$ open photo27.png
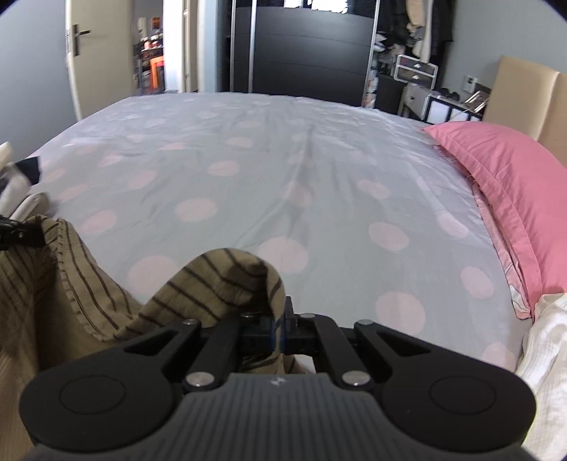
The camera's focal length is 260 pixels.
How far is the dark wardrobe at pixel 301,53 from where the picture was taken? 68.1 inches.
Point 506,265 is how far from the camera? 14.8 inches.
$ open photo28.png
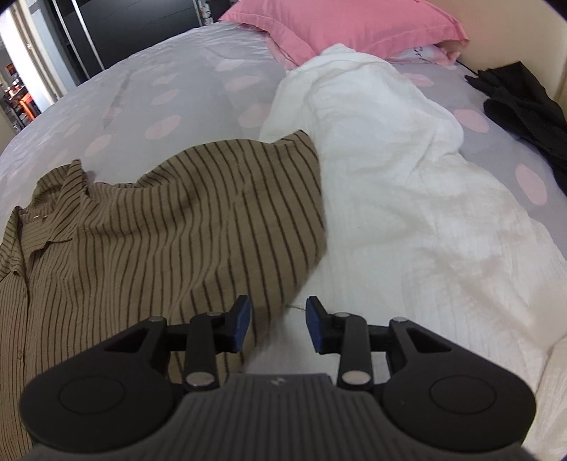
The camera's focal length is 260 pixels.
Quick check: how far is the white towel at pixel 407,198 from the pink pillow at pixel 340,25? 16.8 inches.
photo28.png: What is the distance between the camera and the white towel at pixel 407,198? 8.8 inches.
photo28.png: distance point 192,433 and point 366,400 1.4 inches.
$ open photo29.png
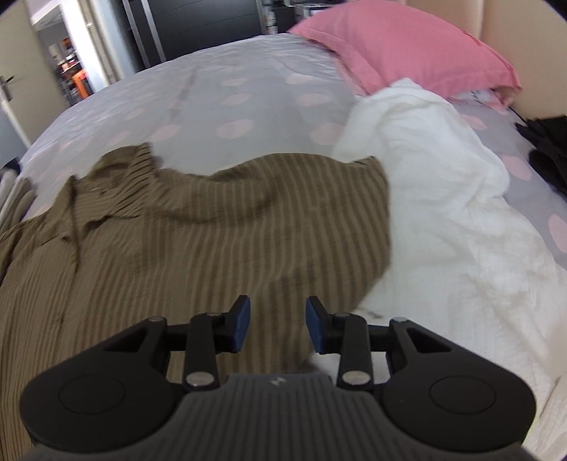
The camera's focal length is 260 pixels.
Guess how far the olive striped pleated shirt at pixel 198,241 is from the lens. 11.7 inches.
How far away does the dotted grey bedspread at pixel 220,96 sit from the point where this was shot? 23.1 inches.
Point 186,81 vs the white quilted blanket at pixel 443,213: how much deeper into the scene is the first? 19.2 inches.
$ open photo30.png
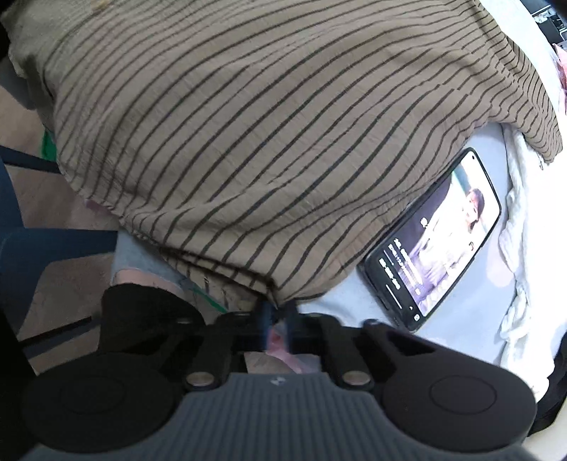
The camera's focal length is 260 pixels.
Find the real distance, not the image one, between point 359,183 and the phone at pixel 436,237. 3.2 inches.
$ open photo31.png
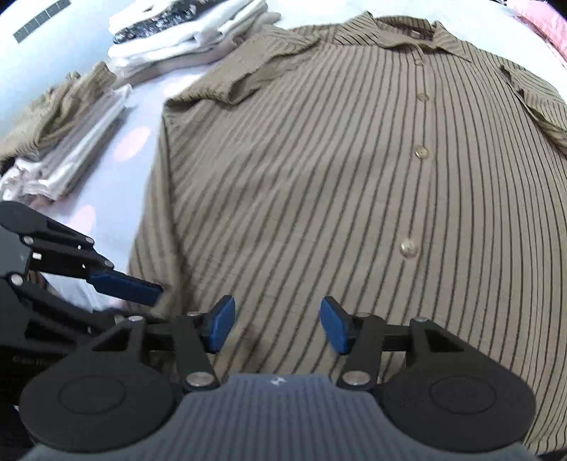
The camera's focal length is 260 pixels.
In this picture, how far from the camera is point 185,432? 1.5 inches.
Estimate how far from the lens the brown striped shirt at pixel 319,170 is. 8.7 inches.
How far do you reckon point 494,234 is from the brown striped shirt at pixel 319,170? 6.3 inches.
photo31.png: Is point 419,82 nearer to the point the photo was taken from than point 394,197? No.
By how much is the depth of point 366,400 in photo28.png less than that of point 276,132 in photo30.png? 4.1 inches.
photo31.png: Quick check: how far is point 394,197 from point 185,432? 8.0 inches.
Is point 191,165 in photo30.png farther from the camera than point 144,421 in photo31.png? Yes.
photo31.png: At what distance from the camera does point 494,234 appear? 6.3 inches.
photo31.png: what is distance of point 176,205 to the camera 9.6 inches.
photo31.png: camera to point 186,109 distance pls 12.7 inches.
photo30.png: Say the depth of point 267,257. 5.8 inches.
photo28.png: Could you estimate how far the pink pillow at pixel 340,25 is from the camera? 15.5 inches.
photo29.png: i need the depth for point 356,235 9.6 inches.
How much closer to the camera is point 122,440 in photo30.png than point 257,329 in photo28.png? 5.9 inches.
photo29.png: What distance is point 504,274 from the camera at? 7.7 inches.
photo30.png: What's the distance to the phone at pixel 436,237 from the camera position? 6.9 inches.
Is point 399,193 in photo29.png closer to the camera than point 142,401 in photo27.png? No.
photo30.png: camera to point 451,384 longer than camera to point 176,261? No.
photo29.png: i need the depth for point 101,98 37.2 inches.
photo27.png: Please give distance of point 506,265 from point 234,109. 37.3 inches.
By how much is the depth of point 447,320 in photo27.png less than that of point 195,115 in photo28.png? 4.4 inches.
